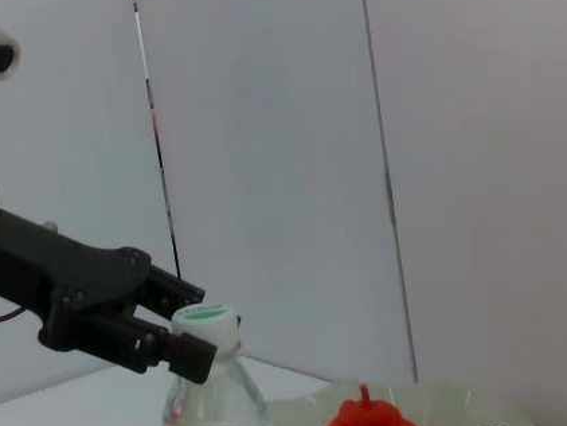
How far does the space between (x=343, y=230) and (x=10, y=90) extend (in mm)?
429

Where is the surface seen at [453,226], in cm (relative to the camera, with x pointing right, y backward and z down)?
(13.4, -65.7, 1.0)

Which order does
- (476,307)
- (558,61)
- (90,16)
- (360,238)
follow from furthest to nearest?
(90,16) > (360,238) > (476,307) > (558,61)

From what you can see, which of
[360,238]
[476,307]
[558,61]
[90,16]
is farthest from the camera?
[90,16]

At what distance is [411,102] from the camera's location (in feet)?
2.17

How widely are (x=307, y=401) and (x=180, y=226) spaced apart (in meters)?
0.43

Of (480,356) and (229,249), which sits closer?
(480,356)

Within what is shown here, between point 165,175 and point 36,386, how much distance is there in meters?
0.30

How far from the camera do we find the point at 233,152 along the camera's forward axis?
891mm

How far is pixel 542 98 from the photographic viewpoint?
56.6 centimetres

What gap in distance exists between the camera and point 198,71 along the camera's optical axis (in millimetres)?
913

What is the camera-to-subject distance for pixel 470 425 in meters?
0.60

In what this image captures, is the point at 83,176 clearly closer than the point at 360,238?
No

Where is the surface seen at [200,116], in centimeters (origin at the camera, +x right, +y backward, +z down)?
(-9.5, -92.8, -11.1)

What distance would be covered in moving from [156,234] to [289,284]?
244mm

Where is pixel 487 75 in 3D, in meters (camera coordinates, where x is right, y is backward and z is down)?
(0.147, -0.598, -0.100)

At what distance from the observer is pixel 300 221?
0.82 m

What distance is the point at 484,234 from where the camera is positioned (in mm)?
635

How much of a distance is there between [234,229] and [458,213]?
33.4 cm

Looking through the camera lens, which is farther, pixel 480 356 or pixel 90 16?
pixel 90 16

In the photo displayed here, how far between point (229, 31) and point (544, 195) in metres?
0.40

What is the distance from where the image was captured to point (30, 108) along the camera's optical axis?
93.1cm

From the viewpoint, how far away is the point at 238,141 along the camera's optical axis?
2.883 feet
